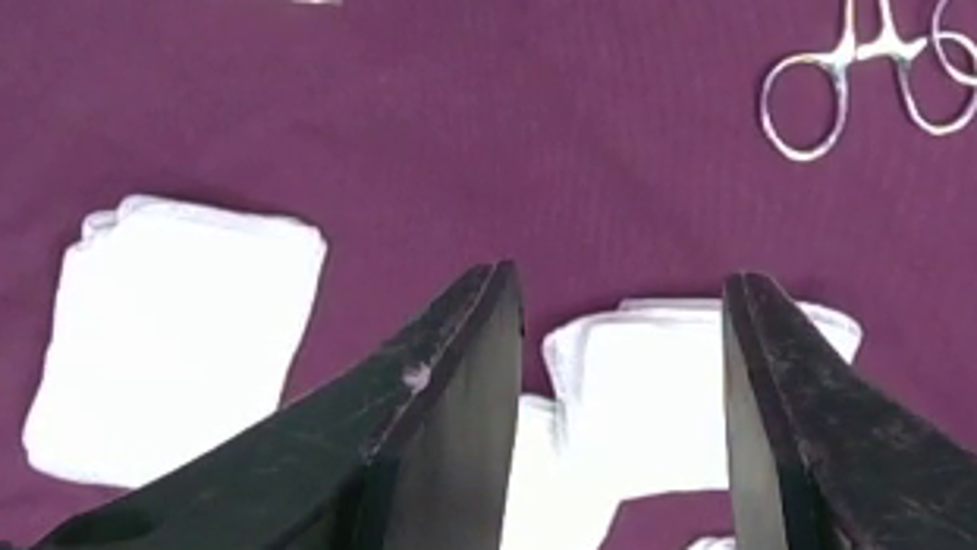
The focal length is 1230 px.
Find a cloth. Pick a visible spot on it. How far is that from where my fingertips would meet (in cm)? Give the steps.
Where the fingertips would meet: at (617, 290), depth ≈ 14.9 cm
Cloth: at (186, 303), depth ≈ 29.5 cm
Forward = object depth - fingertip depth = 29.5 - 14.9 = 14.6 cm
Right of the fingertips ≈ -10.9 cm
Down from the fingertips ≈ 1.9 cm
Distance = sqrt(forward^2 + right^2 + down^2) = sqrt(14.6^2 + (-10.9)^2 + 1.9^2) = 18.3 cm
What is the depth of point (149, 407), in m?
0.300
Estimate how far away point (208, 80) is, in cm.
29.1
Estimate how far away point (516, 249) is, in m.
0.318
